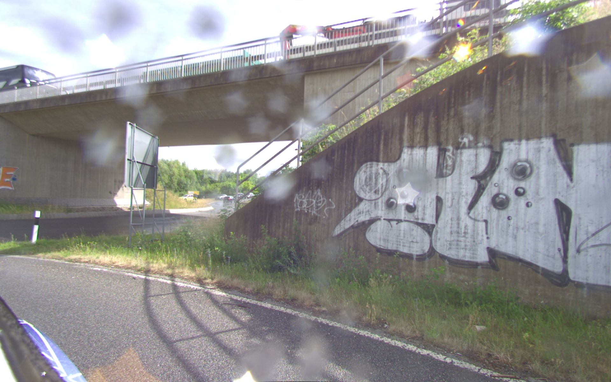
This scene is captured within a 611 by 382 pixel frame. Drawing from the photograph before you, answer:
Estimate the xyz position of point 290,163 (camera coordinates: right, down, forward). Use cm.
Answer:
(-29, -70, 856)

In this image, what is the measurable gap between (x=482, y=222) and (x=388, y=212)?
1.52m

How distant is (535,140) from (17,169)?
2759 centimetres

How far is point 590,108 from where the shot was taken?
13.4 ft

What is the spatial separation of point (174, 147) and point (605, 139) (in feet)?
89.9

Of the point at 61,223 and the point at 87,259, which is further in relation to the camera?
the point at 61,223

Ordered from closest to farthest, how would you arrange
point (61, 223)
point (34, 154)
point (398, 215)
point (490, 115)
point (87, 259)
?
point (490, 115)
point (398, 215)
point (87, 259)
point (61, 223)
point (34, 154)

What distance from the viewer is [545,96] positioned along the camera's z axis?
439 centimetres

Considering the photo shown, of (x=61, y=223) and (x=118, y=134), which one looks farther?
(x=118, y=134)

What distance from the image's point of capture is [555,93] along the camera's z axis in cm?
433

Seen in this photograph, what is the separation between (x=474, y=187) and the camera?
4.92 meters

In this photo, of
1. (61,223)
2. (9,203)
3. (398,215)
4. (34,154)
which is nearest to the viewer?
(398,215)

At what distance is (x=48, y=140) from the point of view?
2268 cm

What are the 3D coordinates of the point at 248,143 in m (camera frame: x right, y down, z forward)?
(-3.97, -3.40, 23.98)

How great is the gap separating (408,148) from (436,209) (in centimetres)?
114

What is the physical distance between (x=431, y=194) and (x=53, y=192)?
26883 mm

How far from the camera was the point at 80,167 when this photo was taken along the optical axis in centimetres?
2482

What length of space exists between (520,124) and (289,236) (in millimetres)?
4607

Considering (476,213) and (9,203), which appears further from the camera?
(9,203)

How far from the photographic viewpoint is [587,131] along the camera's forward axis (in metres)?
4.09

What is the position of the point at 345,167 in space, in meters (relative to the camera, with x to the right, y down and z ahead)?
(0.89, -0.43, 6.40)

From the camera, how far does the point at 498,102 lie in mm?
4806

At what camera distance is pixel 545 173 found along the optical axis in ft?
14.3
